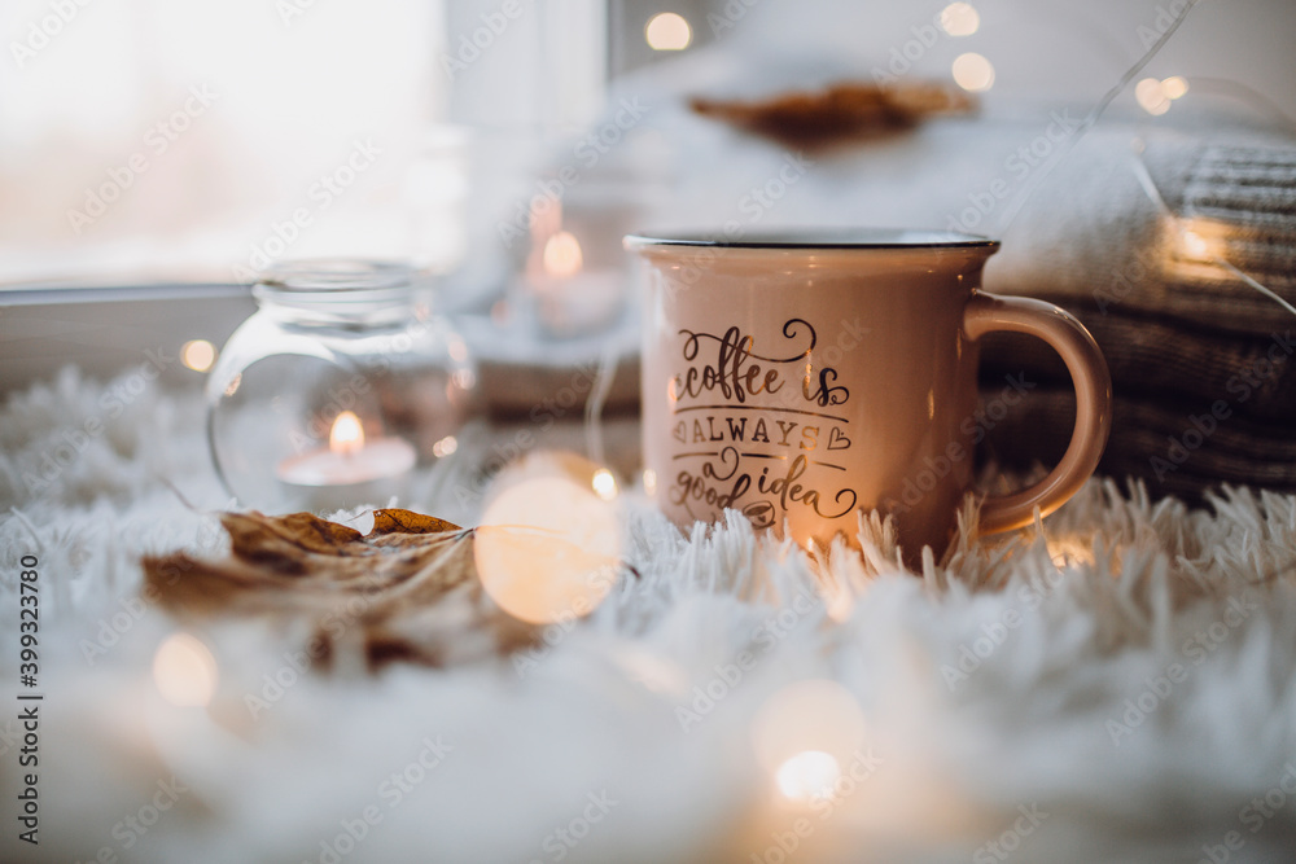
<question>distance camera the dry brown leaf on blanket at 349,587
In cm, please. Digits only.</question>
<answer>20.8</answer>
<question>Is it more than 67 cm from the camera to the glass candle holder jar? (yes/no)</question>
<answer>no</answer>
<question>Out of the pink ceramic mug and the mug rim, which one is the farther away?</question>
<answer>mug rim</answer>
<question>What's the depth to the lit tealight candle at 349,464 (cm)? Digits only.</question>
<answer>28.9</answer>
<question>Give me the depth of the point at 1059,183. In cm, please. Digits only.</question>
<answer>30.3</answer>
<question>Distance of the point at 3,197 from the lens (cm)? Digits only.</question>
<answer>37.2</answer>
